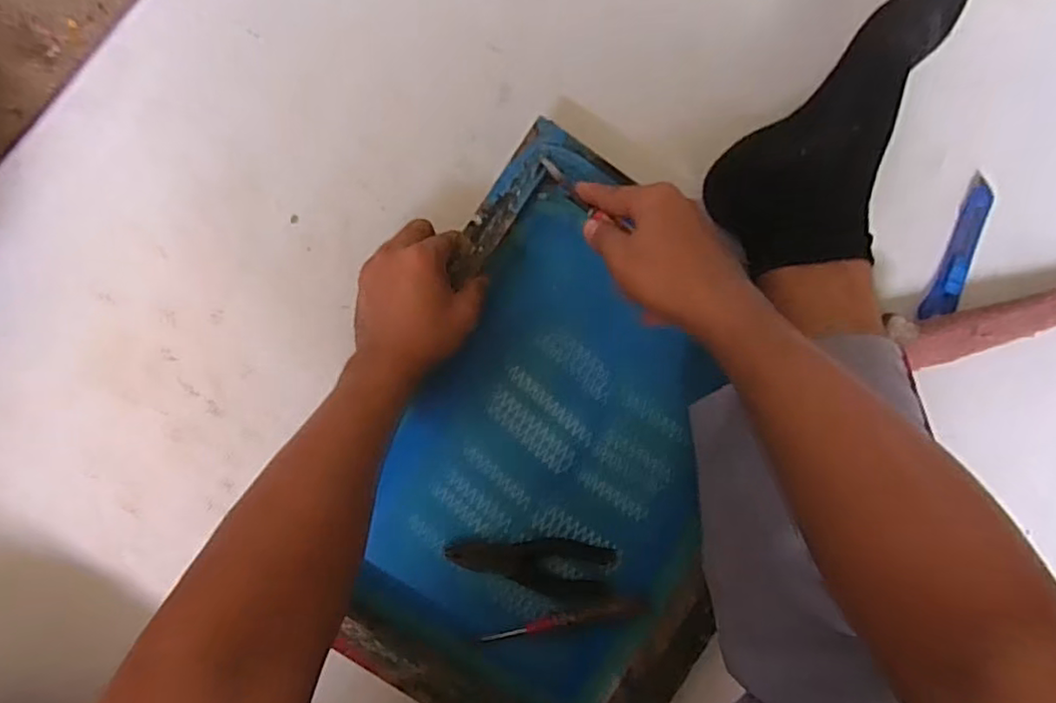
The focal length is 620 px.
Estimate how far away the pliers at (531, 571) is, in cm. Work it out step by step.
Edge pixels: (444, 557), (617, 557)
Physical size across the view ≈ 15.8 cm
Size in the image = 617 − 444 = 173 px
Distance from the camera = focal length × physical size ÷ size in the image = 620 × 15.8 ÷ 173 = 56.6 cm
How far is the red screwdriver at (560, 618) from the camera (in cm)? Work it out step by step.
Edge pixels: (480, 640), (641, 605)
Physical size across the view ≈ 14.8 cm
Size in the image = √((641 − 480)² + (640 − 605)²) = 165 px
Distance from the camera = focal length × physical size ÷ size in the image = 620 × 14.8 ÷ 165 = 55.6 cm
